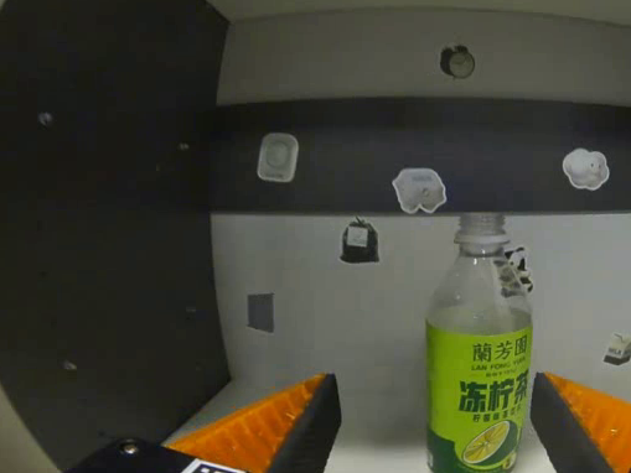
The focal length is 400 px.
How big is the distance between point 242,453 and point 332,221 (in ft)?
0.877

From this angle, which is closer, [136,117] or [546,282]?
[136,117]

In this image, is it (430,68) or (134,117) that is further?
(430,68)

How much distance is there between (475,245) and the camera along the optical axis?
0.646 feet

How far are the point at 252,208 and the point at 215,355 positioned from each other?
170 mm

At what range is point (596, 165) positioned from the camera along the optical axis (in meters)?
0.291

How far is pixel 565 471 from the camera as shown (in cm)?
9.0

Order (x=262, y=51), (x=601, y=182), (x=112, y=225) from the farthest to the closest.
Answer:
(x=262, y=51)
(x=601, y=182)
(x=112, y=225)

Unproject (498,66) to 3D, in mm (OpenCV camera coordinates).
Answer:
(161, -181, 305)

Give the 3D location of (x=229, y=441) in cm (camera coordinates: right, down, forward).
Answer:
(-3.2, 7.3, 11.0)

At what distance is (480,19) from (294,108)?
207 millimetres

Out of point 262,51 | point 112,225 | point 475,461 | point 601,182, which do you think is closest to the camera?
point 475,461

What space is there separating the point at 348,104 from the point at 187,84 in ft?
0.489

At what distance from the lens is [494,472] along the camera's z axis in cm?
19.4

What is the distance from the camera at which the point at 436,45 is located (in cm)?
31.7

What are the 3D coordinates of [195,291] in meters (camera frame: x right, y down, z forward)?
(-0.113, 0.057, 0.353)

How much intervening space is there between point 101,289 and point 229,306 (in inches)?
6.54

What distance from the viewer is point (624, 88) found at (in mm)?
275

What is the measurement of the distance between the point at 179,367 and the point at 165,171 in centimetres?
18.2

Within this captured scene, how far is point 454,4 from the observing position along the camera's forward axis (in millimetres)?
301

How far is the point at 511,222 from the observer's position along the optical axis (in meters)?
0.317

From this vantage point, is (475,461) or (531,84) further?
(531,84)

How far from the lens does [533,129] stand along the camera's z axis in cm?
30.3
